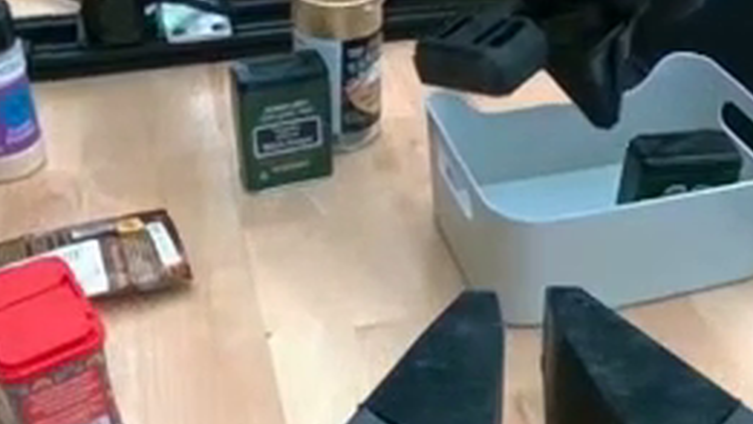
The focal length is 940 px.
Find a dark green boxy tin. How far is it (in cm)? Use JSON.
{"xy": [278, 85], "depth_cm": 56.2}
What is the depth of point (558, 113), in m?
0.597
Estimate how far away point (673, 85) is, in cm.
60.9
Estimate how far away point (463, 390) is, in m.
0.076
